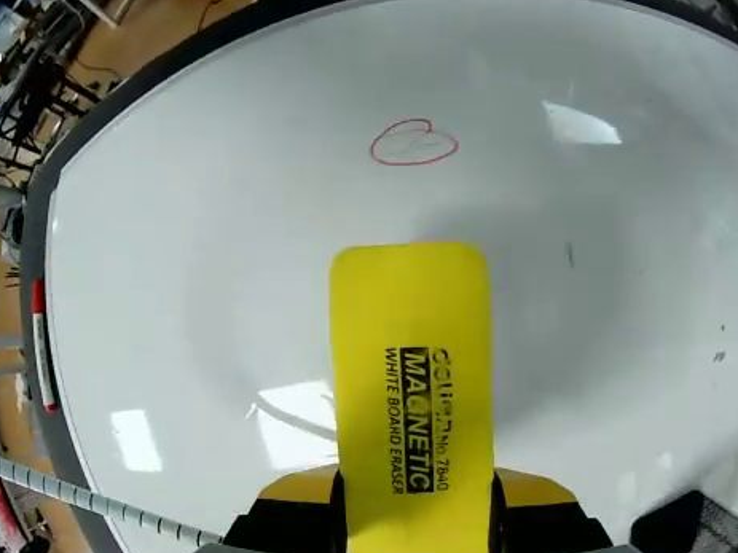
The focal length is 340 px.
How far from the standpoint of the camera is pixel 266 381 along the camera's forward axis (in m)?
0.179

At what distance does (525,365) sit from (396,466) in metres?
0.106

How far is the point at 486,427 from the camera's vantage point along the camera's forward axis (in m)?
0.080

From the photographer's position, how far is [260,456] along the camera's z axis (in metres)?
0.175

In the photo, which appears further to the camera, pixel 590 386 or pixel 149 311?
pixel 149 311

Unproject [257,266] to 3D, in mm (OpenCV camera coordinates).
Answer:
(-64, -7, 187)

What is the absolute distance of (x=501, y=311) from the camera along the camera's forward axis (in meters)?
0.161

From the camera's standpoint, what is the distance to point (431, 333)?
8.7cm

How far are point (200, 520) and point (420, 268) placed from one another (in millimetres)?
245

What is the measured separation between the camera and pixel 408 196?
0.176 metres

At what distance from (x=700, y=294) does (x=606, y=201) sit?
0.308 ft

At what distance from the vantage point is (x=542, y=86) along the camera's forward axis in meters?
0.171

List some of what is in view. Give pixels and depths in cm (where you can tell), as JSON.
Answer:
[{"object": "coiled cable", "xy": [61, 491]}, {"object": "eraser", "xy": [410, 399], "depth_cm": 8.4}, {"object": "whiteboard", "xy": [649, 255], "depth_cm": 14.9}]

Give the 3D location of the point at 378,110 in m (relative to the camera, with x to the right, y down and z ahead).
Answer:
(0.003, -0.100, 0.186)

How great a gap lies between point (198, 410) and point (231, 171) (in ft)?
0.500

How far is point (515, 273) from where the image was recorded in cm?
16.2

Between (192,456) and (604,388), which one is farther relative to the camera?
(192,456)

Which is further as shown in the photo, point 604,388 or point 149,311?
point 149,311
